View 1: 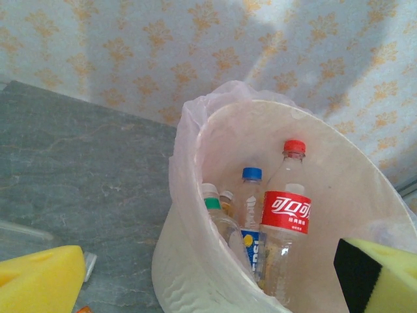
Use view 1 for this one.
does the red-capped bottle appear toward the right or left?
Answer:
Right
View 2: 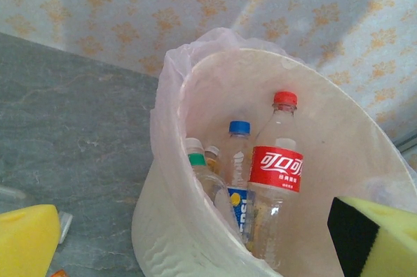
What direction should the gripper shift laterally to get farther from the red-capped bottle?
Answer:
Left
